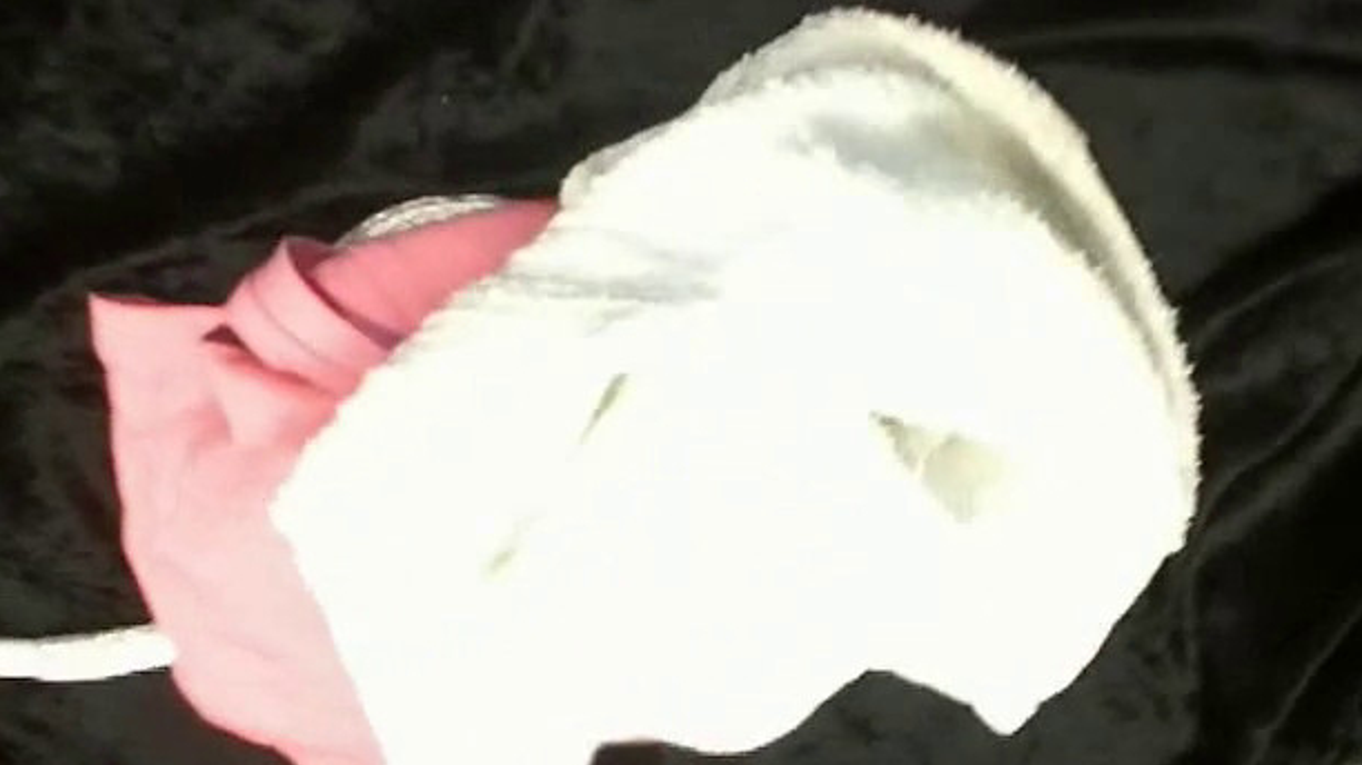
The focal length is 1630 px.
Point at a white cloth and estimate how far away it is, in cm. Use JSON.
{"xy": [771, 450], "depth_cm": 34.4}
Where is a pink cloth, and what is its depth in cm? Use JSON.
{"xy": [228, 399], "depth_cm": 39.9}
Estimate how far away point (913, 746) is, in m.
0.507
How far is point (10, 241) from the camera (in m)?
0.411
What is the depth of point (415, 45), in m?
0.377
